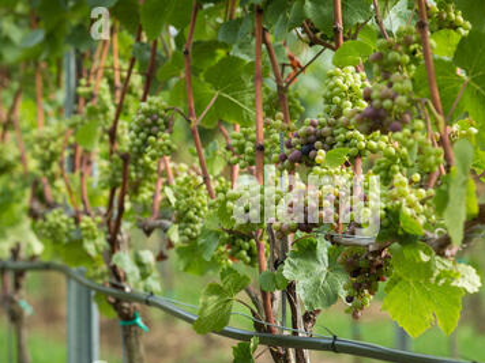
The grape cluster @ (391, 83) sits 1.054 m from the camera.
The distance separating the grape stem @ (262, 158) and the grape cluster @ (391, 83) is roughly 0.315 m.
Lengthwise, the grape cluster @ (391, 83) comes in at around 0.126 m.
The camera sees the grape stem @ (262, 158) at a depth of 1.313 m.
Measured across, the grape stem @ (262, 158) comes to 0.008 m.
